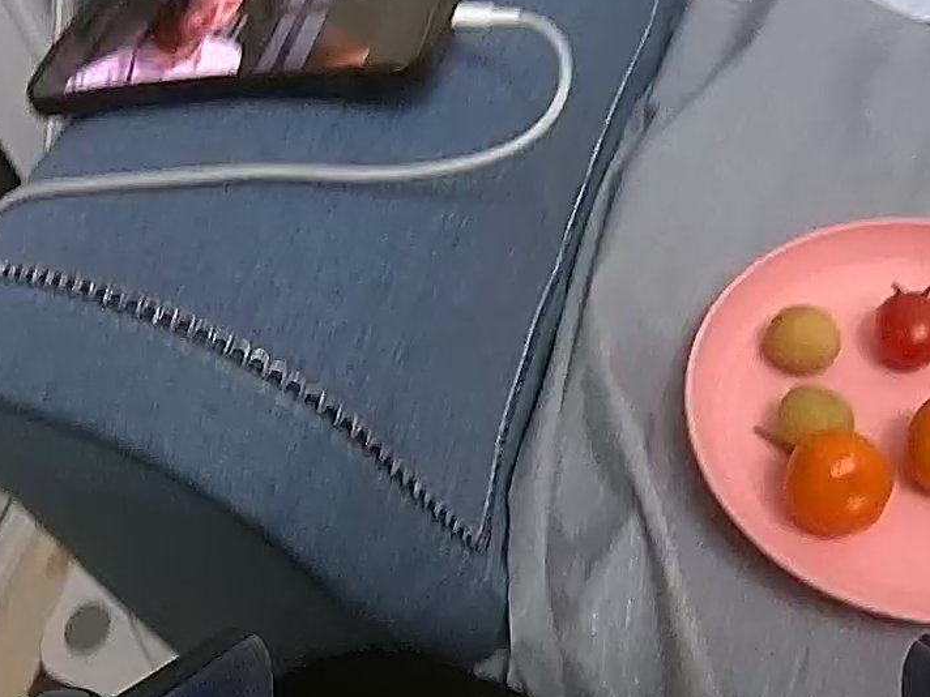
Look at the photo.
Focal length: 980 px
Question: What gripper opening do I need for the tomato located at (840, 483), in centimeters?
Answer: 4.0 cm

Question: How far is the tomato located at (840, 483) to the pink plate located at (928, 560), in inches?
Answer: 1.8 in

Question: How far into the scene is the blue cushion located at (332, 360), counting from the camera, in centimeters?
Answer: 26.7 cm

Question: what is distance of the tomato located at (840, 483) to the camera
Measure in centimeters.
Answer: 33.5 cm

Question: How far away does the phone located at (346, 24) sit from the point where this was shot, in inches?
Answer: 12.2 in

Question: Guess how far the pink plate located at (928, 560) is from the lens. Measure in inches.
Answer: 13.4 in

